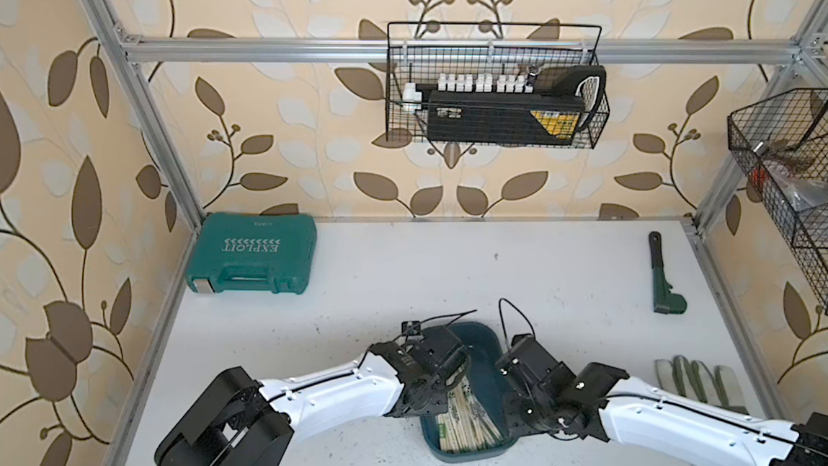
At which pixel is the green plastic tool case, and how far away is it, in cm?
(269, 251), 110.4 cm
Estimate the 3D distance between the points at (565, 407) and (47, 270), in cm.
76.0
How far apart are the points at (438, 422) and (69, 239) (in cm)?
66.7
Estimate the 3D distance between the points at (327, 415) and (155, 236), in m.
0.73
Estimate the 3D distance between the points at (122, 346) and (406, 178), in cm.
65.4
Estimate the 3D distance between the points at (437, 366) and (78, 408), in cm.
60.2
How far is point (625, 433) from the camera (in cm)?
57.7
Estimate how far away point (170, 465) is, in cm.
48.4
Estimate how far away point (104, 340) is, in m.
0.93
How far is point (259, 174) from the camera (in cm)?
116.6
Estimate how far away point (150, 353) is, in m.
1.07
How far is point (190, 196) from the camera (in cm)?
119.5
